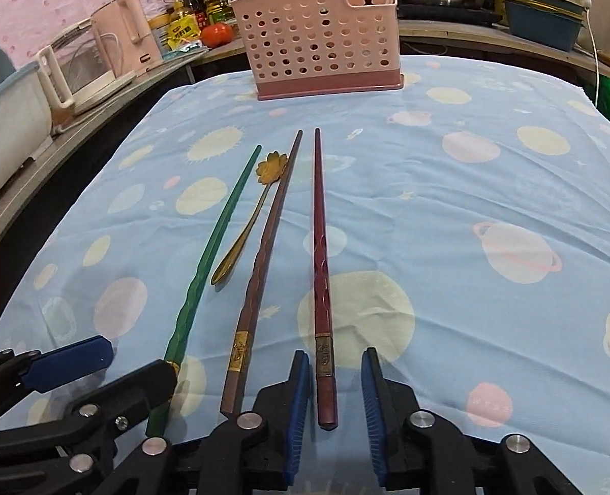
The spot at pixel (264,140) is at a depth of 28.2 cm.
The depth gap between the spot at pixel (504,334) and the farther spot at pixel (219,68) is 63.6 cm.
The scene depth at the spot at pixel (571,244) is 13.4 cm.
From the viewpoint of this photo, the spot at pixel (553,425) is 8.0 cm away.
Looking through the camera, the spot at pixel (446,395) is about 10.4 cm away.
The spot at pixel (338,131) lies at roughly 26.4 cm from the camera.
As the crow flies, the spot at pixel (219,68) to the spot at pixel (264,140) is 64.7 cm.
